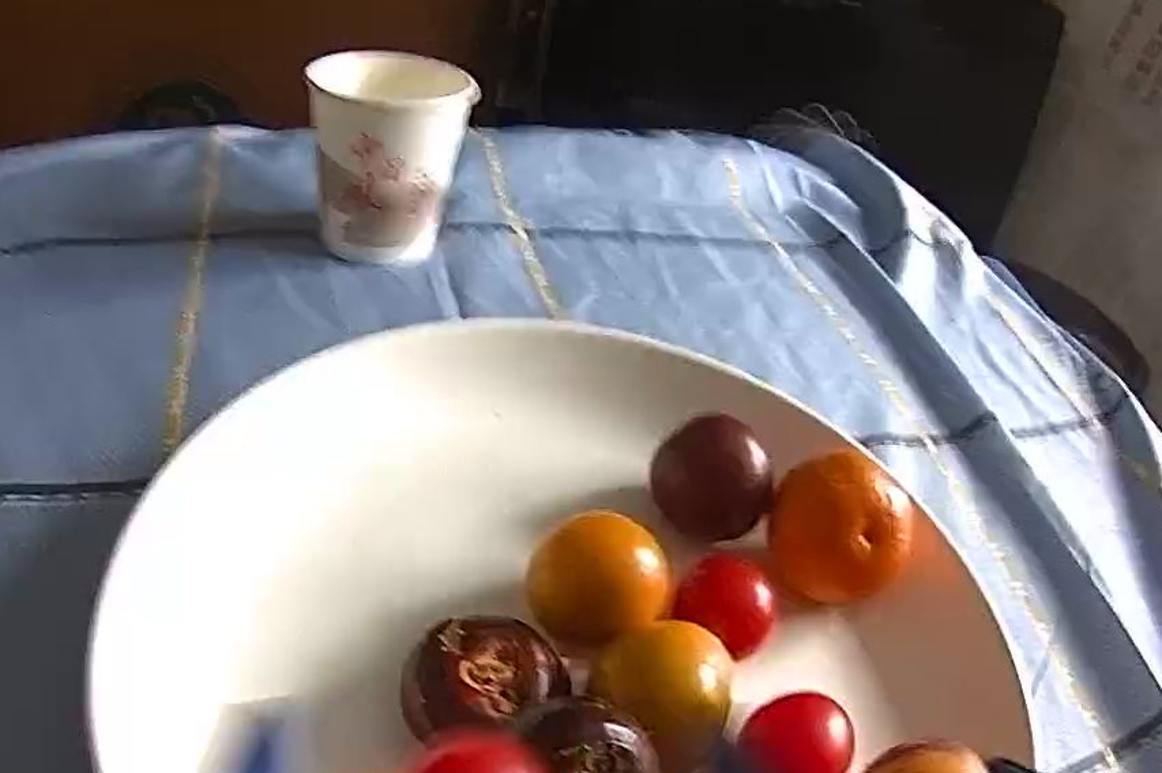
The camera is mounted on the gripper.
Hmm, which would you say is smaller in real life, the paper cup or the dark plum? Format: JSON
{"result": "dark plum"}

Is the paper cup a place that the plate @ column 259, row 570 reaches by moving closer to the camera or farther from the camera? Format: JSON
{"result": "farther"}

Which horizontal direction does the plate @ column 259, row 570 take toward the dark plum in this image, right or left? Format: JSON
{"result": "right"}

Please say whether the dark plum appears left or right of the paper cup in the photo. Format: JSON
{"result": "right"}

